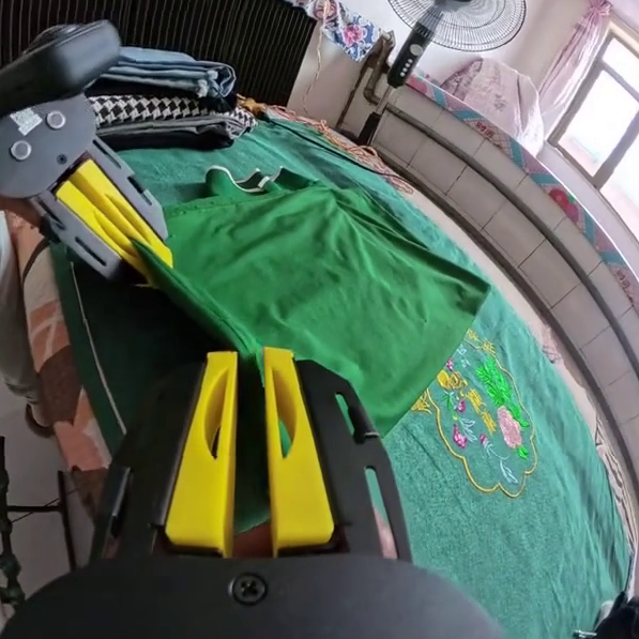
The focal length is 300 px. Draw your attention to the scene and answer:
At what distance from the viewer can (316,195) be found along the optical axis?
0.71 meters

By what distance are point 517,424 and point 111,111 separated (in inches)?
43.90

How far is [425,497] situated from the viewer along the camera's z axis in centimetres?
37.5

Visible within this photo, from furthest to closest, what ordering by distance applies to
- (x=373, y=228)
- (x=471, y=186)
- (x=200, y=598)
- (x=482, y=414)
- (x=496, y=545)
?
1. (x=471, y=186)
2. (x=373, y=228)
3. (x=482, y=414)
4. (x=496, y=545)
5. (x=200, y=598)

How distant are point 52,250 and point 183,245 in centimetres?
21.4

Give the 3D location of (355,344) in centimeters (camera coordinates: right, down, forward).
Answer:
(5.7, 3.7, 46.4)

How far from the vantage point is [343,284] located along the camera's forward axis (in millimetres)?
520

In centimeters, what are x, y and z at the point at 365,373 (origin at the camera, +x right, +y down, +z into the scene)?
(7.0, 7.7, 44.3)

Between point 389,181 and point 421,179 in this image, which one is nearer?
point 389,181

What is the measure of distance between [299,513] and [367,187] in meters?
1.03

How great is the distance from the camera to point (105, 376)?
0.27 meters

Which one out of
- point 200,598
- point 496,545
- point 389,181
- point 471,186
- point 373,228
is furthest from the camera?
point 471,186

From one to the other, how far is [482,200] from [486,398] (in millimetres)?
1611

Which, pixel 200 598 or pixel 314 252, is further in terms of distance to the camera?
pixel 314 252

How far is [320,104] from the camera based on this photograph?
5.717 feet

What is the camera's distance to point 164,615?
29mm

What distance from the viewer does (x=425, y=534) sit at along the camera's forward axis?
0.34 metres

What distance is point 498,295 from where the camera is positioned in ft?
2.90

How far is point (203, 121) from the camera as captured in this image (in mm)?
675

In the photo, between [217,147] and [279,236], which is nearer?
[279,236]

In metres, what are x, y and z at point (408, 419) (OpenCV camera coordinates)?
(0.145, 0.151, 0.453)

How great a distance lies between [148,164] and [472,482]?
2.999ft

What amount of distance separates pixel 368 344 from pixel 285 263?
0.19 metres
